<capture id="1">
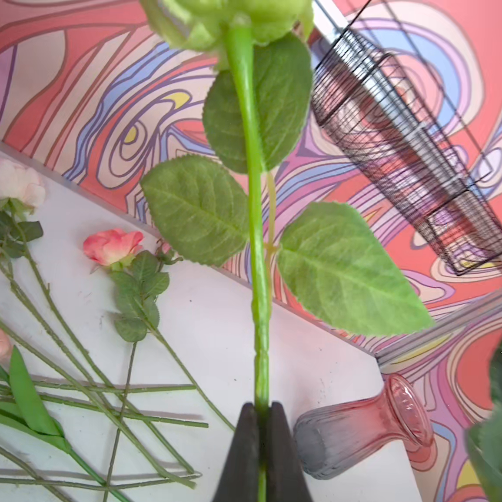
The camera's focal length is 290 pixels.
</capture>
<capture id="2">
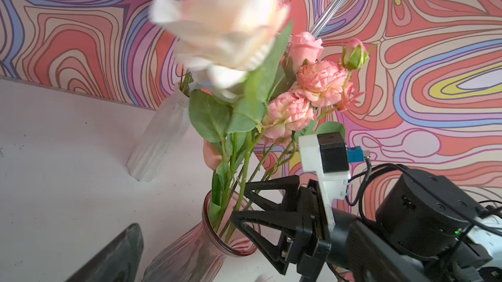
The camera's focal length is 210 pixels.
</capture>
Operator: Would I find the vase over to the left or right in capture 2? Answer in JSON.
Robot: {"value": "left"}
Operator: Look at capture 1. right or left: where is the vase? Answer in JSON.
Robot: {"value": "right"}
